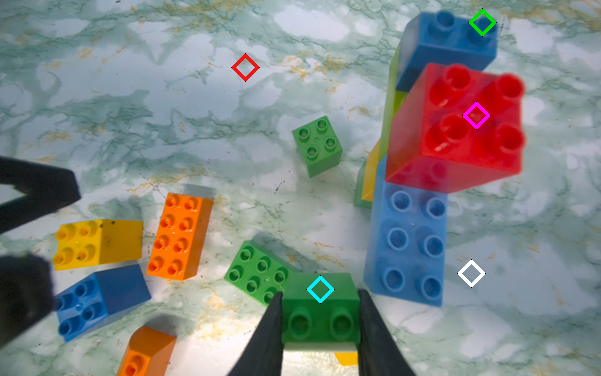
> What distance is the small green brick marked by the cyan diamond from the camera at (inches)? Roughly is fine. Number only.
4
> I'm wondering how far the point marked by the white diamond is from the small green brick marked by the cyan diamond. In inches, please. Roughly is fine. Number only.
7
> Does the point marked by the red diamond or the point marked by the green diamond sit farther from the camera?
point marked by the red diamond
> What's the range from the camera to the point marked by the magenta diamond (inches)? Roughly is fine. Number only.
3
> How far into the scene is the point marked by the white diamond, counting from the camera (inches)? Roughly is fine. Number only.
7
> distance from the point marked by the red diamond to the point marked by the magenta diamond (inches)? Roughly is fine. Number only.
9
